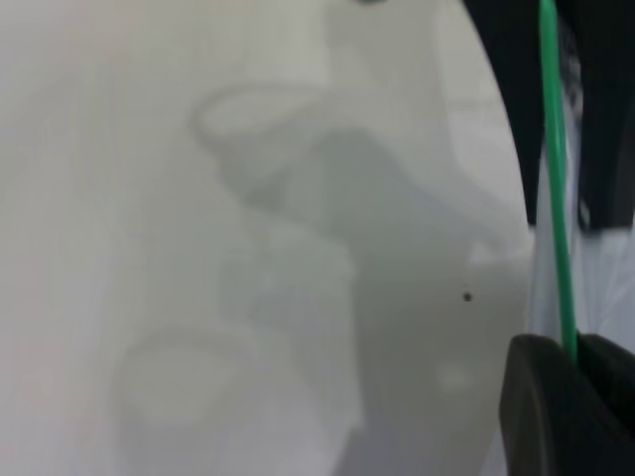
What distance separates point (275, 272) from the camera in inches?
10.84

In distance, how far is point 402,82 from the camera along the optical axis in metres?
0.323

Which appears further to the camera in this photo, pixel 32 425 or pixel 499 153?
pixel 499 153

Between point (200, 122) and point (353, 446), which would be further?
point (200, 122)

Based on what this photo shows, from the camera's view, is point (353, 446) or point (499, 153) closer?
point (353, 446)

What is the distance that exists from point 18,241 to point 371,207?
160mm

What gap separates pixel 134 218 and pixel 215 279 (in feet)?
0.157

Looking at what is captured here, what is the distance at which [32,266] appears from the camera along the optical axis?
266 millimetres

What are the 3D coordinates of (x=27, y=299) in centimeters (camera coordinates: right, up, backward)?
(-12.5, -2.3, -26.0)

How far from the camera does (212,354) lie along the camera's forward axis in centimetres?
25.8

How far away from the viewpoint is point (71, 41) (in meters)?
0.314

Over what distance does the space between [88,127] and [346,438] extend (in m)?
0.189

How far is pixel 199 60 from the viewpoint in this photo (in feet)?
1.040

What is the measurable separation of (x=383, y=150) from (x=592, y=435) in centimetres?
23.0

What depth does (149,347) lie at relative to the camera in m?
0.257

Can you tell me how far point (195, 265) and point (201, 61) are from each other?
11.3 cm

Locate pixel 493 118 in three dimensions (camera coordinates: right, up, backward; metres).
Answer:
(0.089, 0.066, -0.320)

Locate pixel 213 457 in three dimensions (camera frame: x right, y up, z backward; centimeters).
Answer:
(-4.4, -8.5, -24.3)

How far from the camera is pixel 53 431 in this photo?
0.791 feet

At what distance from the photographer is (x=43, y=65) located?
307 mm
